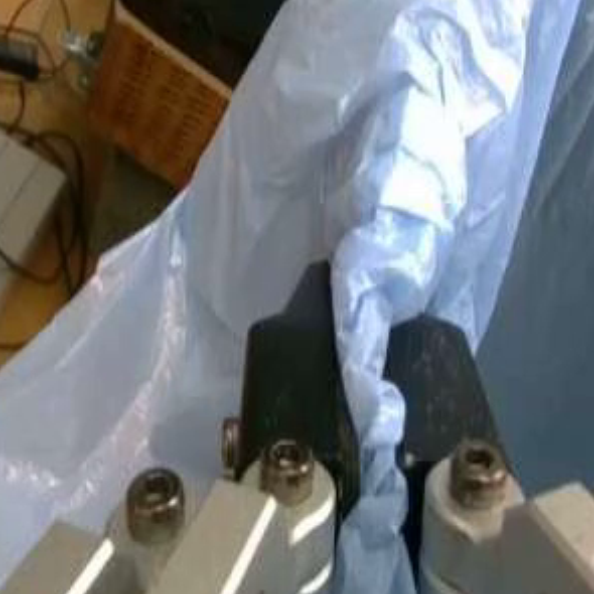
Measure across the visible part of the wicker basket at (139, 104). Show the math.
Physical size ≈ 16.1 cm
Opposite edges: (111, 140), (180, 53)
Size in pixels = √((180 - 111)² + (140 - 53)²) = 111 px
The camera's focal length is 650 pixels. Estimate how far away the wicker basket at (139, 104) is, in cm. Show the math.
Depth = focal length · physical size / size in pixels = 650 · 16.1 / 111 = 94.3 cm
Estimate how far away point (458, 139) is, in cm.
10.4
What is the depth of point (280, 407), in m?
0.097
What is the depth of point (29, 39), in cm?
122.5
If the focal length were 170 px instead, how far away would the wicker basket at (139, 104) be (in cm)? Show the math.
Depth = focal length · physical size / size in pixels = 170 · 16.1 / 111 = 24.7 cm
